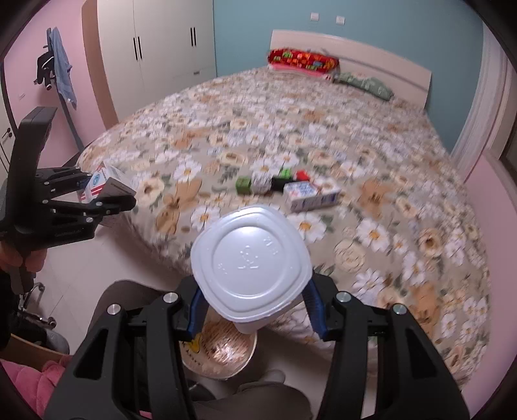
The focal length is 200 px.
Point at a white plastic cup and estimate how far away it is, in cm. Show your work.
Location: (250, 263)
Edges: (204, 297), (299, 233)
Apparent size = √((299 − 204)² + (297 − 233)²) = 115 px
Physical size ≈ 4.7 cm
Distance = focal length × physical size ÷ apparent size = 200 × 4.7 ÷ 115 = 8.2 cm
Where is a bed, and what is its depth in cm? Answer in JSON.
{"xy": [372, 136], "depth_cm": 70.1}
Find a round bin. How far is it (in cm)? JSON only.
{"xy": [223, 352], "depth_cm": 63.5}
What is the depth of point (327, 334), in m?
0.062
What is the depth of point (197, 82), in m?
2.166
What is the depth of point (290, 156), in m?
0.556
